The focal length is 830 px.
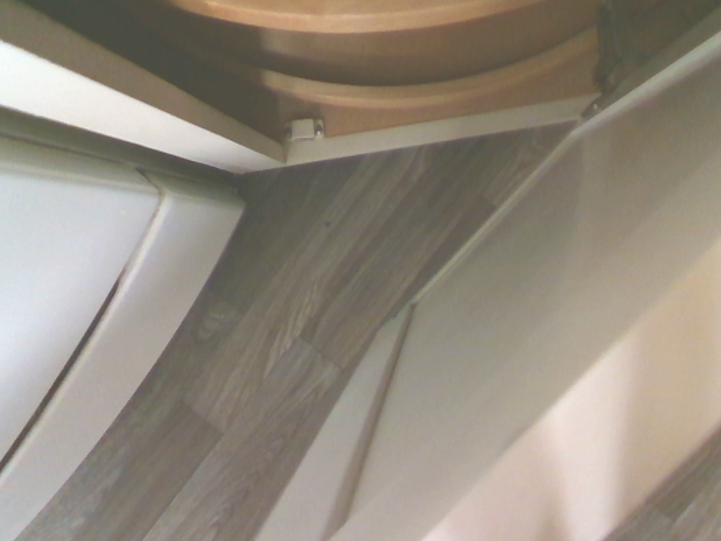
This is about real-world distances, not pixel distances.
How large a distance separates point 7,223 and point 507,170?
58.7 centimetres

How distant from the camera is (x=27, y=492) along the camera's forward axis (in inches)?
29.17

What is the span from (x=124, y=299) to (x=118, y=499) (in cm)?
41.7

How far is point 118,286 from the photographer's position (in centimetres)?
64.1

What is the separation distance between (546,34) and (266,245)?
0.384 m

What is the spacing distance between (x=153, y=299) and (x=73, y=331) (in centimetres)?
11.2

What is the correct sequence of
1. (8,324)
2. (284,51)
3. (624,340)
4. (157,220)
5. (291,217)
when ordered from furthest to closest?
(291,217) → (284,51) → (157,220) → (8,324) → (624,340)

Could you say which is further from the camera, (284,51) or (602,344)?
(284,51)

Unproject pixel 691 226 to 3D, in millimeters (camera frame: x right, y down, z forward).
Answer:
(58, -8, 144)

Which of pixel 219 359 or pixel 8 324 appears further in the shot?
pixel 219 359

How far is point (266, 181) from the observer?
3.074 ft

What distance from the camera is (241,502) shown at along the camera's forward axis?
966 mm

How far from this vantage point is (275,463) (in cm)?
95.9

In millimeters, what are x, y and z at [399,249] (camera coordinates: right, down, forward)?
(44, -24, 928)

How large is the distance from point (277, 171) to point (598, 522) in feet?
2.720

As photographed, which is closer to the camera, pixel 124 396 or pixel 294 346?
pixel 124 396

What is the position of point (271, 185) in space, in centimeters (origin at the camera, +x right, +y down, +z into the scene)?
(-10.1, -9.7, 93.7)

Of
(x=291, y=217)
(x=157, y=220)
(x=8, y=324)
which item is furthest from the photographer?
(x=291, y=217)

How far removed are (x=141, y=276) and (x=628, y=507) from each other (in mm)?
575

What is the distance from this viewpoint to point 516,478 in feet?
0.433

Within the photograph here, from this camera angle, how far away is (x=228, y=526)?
38.16 inches

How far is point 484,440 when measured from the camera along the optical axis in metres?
0.148

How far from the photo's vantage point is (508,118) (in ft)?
2.745
